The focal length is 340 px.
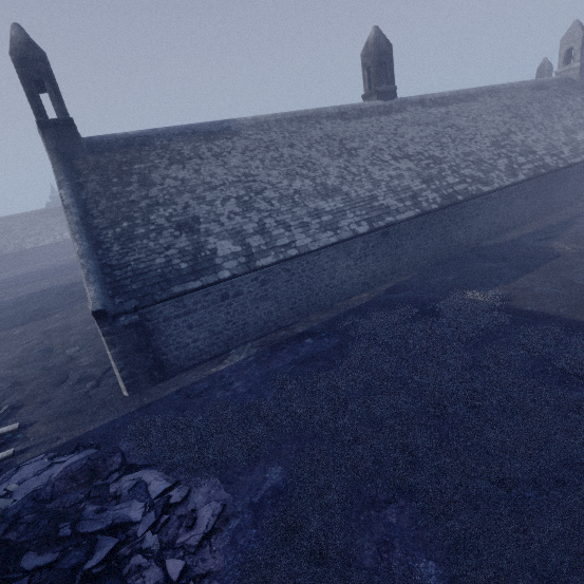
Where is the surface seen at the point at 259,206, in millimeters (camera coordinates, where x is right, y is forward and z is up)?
(-1453, 14970, 3716)

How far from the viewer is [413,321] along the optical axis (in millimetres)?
12713

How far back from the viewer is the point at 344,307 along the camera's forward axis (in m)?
15.1

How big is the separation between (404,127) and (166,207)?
16.0m

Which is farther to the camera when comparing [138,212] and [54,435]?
[138,212]

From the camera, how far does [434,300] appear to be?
46.3ft

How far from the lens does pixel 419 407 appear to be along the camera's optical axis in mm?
8204

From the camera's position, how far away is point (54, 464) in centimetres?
821

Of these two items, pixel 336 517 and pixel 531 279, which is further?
pixel 531 279

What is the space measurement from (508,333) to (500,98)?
24.5 m

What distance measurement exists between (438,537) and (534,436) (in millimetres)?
2958

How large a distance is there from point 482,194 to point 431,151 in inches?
156

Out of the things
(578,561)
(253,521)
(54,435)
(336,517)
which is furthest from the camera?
(54,435)

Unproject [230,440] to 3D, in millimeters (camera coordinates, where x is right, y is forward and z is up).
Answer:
(-1489, 7957, -3611)

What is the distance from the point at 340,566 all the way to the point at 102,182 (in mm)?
14995

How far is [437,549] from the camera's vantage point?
17.2 ft

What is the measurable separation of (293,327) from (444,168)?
13.3 meters

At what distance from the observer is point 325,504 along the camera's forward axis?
6.00 metres

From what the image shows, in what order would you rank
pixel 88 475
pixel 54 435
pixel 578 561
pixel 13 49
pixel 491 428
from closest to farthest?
pixel 578 561, pixel 491 428, pixel 88 475, pixel 54 435, pixel 13 49

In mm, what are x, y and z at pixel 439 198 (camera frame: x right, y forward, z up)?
(7668, 18122, 4852)

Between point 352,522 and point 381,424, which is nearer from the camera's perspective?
point 352,522

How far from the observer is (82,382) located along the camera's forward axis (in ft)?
42.5

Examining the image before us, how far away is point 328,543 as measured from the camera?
541 centimetres
